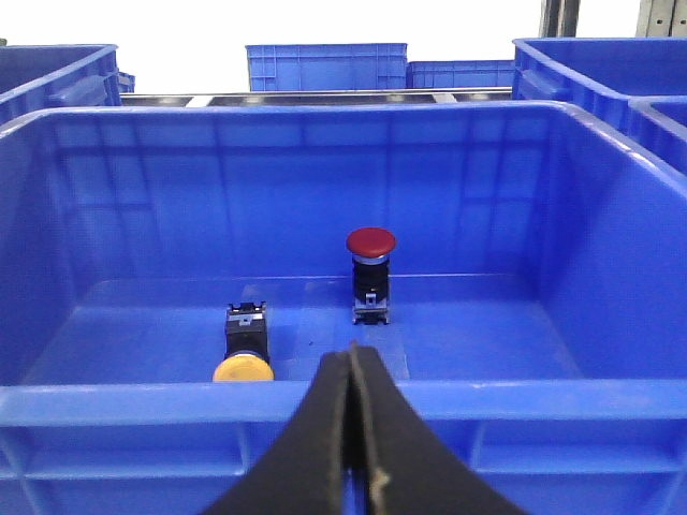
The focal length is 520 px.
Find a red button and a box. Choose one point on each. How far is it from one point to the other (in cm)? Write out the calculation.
Red button: at (368, 241), depth ≈ 38.6 cm
Box: at (532, 340), depth ≈ 39.4 cm
Offset in the image plane ≈ 14.3 cm
Depth offset = 39.4 - 38.6 = 0.8 cm
Total distance = √(offset in the image plane² + depth offset²) = √(14.3² + 0.8²) = 14.3 cm
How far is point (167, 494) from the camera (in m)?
0.178
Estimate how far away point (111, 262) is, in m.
0.464
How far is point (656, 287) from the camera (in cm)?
28.0
